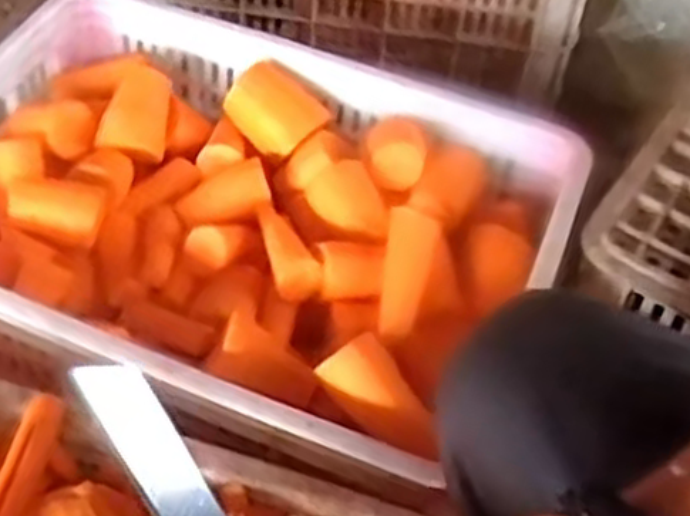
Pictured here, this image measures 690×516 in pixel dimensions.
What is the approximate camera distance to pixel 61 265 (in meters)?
0.78

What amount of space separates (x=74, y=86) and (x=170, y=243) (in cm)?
23.6

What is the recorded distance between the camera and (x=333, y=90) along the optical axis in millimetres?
916

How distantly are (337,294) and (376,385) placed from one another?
11.1 centimetres

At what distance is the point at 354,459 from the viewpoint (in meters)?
0.64

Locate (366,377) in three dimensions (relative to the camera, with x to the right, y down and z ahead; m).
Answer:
(0.013, 0.076, 0.671)

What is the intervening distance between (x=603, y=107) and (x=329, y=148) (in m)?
0.69

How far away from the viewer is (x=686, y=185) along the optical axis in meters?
0.81

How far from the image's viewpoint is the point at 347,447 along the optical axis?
0.64 meters

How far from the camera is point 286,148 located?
887mm

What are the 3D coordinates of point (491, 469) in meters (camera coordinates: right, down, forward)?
(0.074, 0.106, 0.535)

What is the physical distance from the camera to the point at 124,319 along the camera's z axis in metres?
0.75

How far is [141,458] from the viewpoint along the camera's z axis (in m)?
0.30

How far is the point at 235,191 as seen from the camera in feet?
2.81

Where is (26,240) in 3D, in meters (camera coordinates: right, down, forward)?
(-0.248, -0.014, 0.778)

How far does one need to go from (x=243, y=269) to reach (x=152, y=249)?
76 millimetres
